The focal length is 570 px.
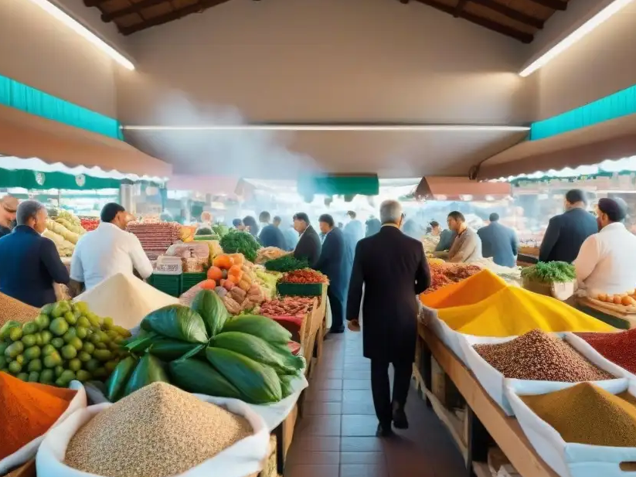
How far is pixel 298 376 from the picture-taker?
7.84ft

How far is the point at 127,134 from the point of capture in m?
11.4

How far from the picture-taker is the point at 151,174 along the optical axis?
7940mm

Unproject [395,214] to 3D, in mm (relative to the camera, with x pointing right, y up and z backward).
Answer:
(556, 171, -4070)

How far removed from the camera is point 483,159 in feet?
37.4

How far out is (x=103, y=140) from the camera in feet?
27.4

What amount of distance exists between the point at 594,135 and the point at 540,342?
4.20 metres

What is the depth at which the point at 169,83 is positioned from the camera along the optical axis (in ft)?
36.6

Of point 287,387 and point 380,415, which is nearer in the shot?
point 287,387

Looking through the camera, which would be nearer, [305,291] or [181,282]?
[181,282]

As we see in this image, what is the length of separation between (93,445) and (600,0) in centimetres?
819

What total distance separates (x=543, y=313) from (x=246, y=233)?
331 cm

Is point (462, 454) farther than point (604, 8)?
No

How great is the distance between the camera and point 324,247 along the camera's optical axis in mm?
7539

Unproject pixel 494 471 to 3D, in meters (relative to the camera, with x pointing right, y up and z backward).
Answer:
(0.82, -1.08, -2.56)

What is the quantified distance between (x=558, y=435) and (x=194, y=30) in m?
10.9

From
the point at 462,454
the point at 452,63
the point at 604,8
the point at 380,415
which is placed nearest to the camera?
the point at 462,454

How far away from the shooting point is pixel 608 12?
746 cm

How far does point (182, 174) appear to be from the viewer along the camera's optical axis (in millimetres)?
11765

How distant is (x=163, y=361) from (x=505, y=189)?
34.5 ft

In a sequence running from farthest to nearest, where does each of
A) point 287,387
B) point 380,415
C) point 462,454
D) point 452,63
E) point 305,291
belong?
point 452,63, point 305,291, point 380,415, point 462,454, point 287,387

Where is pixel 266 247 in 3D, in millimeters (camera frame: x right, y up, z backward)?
(-789, -135, -8906)

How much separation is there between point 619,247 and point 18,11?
7823 mm
